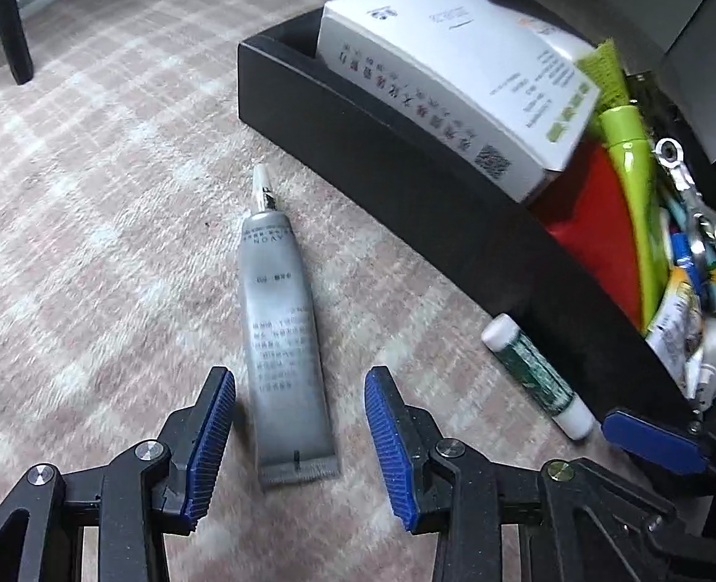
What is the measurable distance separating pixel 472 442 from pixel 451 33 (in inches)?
7.03

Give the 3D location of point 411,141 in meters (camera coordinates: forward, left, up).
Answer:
(0.128, -0.020, 0.053)

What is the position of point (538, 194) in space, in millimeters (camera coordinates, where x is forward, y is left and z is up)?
(136, -73, 37)

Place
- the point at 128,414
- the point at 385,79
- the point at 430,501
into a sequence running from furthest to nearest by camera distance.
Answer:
the point at 385,79 > the point at 128,414 > the point at 430,501

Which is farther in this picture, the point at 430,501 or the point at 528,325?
the point at 528,325

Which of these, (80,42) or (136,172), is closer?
(136,172)

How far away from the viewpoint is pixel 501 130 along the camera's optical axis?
0.408ft

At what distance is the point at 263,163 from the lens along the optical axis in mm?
165

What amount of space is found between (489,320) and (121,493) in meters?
0.155

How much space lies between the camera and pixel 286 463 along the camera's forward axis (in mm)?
121

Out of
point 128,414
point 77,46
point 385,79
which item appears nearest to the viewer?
point 128,414

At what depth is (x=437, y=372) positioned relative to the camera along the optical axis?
150mm

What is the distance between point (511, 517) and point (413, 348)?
88 millimetres

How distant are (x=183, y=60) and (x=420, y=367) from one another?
213mm

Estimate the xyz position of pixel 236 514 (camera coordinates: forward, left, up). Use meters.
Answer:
(0.111, 0.039, -0.079)

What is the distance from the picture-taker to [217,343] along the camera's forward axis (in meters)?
0.131

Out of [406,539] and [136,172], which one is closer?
[406,539]

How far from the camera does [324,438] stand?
0.416ft

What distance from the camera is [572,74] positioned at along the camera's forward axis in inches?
6.55

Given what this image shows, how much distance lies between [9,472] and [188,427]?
0.318 feet

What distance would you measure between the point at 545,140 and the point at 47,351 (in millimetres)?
210

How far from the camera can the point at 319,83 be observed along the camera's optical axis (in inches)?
5.08

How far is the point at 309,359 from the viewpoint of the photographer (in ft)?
0.429
